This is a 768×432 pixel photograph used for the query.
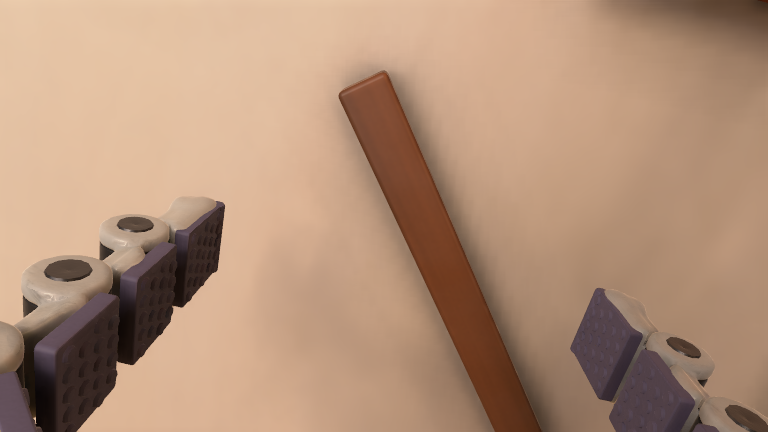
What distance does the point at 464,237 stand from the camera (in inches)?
8.70

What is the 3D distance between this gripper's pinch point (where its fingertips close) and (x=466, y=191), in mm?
78

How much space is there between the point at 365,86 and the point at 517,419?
162mm

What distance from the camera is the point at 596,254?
0.223 m

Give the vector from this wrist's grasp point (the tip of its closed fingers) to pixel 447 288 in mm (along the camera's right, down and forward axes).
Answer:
(20, 11, 61)

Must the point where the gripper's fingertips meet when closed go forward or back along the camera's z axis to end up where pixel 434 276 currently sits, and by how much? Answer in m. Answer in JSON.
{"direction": "forward", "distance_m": 0.059}

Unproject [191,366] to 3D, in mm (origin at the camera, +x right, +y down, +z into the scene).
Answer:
(-93, 73, 244)

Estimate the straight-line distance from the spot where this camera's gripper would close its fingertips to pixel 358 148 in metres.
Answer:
0.079

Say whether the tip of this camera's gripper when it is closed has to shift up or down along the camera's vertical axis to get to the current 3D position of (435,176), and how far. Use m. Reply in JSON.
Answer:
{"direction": "up", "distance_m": 0.036}

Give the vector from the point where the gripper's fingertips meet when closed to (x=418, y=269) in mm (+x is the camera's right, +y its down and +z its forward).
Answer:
(10, 4, 78)

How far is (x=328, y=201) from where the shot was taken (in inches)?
8.52

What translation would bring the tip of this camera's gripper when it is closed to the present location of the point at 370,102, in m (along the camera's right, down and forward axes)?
(-0.011, -0.061, 0.037)

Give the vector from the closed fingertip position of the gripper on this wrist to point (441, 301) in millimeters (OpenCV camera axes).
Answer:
(18, 16, 63)

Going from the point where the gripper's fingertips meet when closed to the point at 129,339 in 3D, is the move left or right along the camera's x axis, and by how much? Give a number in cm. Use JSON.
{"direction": "left", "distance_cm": 5.9}

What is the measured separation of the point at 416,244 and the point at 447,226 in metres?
0.014

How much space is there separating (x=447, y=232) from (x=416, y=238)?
0.041 feet

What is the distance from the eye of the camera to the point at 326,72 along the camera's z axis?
0.199 metres

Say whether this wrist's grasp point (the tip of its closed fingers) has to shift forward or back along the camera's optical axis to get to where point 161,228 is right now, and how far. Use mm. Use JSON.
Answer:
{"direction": "back", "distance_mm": 28}

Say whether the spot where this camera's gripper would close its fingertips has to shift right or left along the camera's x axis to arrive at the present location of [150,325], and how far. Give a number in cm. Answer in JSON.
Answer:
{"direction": "left", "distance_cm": 5.8}

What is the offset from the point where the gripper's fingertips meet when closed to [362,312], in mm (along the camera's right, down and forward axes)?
(-16, 25, 85)
